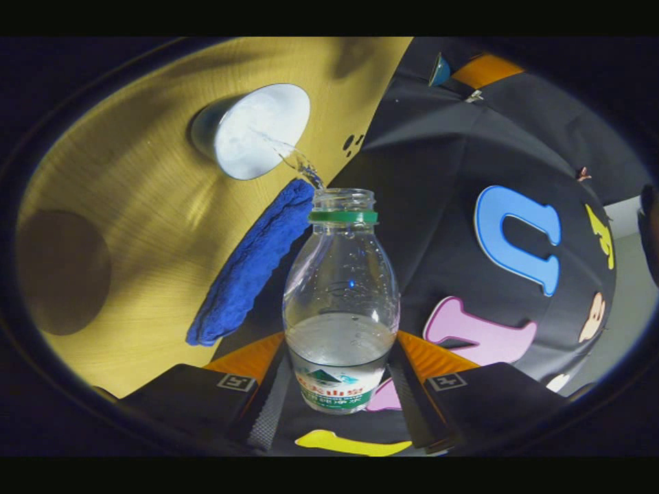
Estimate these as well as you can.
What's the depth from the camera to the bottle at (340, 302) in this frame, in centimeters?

That's 9.5 cm.

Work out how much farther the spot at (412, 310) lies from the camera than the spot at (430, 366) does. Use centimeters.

Depth difference is 32.8 cm.

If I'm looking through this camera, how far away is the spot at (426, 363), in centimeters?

I'd estimate 8.3 cm.

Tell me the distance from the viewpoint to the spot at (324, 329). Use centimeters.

The spot at (324, 329) sits about 9.5 cm away.

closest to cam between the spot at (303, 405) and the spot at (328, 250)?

Going with the spot at (328, 250).

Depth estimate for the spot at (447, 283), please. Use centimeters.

Looks like 39.6 cm.

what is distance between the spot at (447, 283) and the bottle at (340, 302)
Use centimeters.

Looks like 39.8 cm.

